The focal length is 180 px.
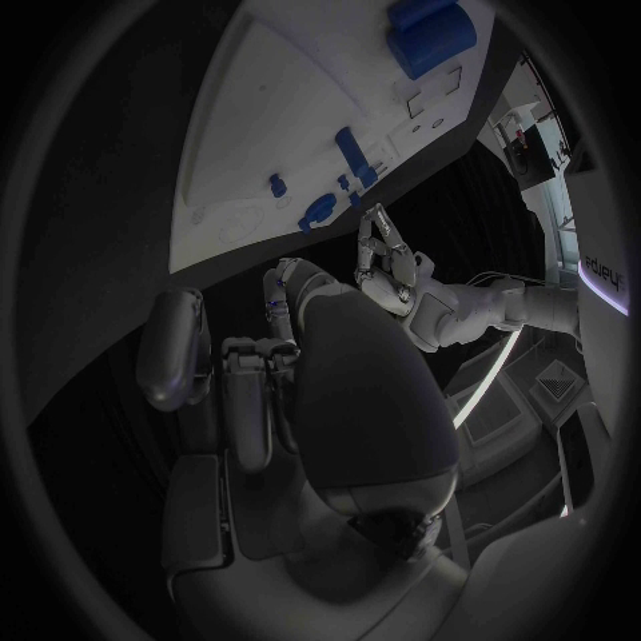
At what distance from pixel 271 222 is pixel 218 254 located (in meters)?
0.086

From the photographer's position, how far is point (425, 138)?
0.720ft

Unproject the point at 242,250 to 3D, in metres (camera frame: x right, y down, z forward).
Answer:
(-0.122, -0.093, 0.280)

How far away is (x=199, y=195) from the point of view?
0.324ft

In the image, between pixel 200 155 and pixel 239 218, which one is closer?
pixel 200 155

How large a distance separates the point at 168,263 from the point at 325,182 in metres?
0.220

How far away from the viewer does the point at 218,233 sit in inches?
7.05

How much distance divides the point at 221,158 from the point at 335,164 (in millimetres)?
152

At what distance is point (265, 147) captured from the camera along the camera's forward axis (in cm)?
10.2

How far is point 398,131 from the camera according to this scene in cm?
17.6

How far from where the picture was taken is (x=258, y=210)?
196 millimetres

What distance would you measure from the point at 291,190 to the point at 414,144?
0.245 meters

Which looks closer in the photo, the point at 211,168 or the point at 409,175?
the point at 211,168

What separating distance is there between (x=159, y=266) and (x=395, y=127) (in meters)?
0.322

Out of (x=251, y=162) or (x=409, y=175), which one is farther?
(x=409, y=175)

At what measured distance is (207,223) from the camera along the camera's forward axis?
15.3 cm

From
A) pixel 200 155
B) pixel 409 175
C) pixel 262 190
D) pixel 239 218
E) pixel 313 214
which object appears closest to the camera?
pixel 200 155

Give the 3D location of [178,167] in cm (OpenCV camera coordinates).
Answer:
(-9.5, -8.5, 8.6)

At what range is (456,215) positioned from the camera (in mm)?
1073

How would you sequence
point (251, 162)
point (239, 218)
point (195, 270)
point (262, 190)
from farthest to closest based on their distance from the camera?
1. point (195, 270)
2. point (239, 218)
3. point (262, 190)
4. point (251, 162)

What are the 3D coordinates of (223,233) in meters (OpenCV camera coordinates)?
(-0.108, -0.082, 0.187)

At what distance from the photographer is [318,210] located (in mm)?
282

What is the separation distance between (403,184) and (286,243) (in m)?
0.438
